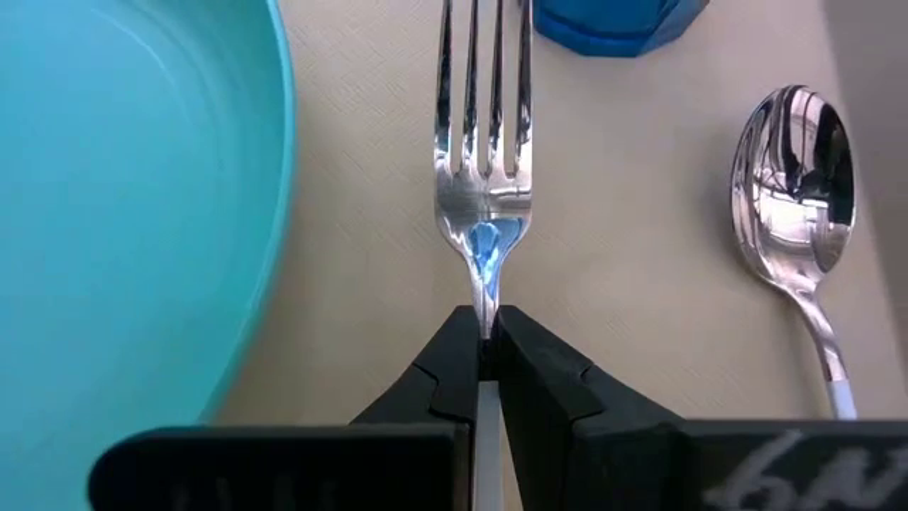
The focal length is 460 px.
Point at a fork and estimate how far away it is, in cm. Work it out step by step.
Position in the image: (484, 196)
Edge pixels: (436, 170), (531, 170)
Apparent span = 531 - 436 = 95 px
Physical span ≈ 2.3 cm
Distance = focal length × physical span / apparent span = 460 × 2.3 / 95 = 11.1 cm
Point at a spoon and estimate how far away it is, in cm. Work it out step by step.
Position in the image: (792, 176)
Edge pixels: (743, 252), (842, 251)
Apparent span = √((842 - 743)² + (252 - 251)²) = 99 px
Physical span ≈ 2.6 cm
Distance = focal length × physical span / apparent span = 460 × 2.6 / 99 = 12.1 cm
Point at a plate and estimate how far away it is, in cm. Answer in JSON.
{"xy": [146, 83], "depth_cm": 14.5}
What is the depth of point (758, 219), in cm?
12.0
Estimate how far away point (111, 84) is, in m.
0.14
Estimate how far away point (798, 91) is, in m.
0.12
